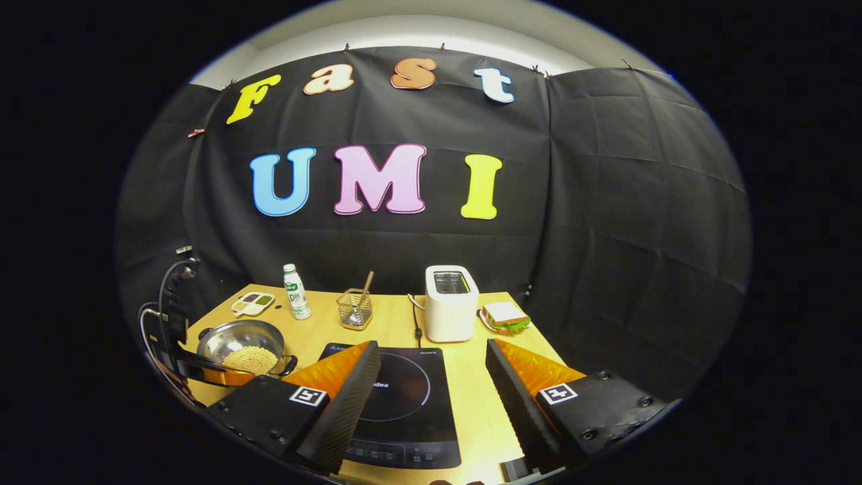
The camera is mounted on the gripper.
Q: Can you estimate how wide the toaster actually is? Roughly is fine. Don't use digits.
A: One hundred thirty millimetres.
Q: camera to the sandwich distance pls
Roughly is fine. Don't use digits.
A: Five hundred eighty-six millimetres.
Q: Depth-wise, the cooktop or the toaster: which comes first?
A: The cooktop.
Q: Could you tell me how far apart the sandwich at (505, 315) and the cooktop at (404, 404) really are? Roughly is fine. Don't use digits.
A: Four hundred six millimetres.
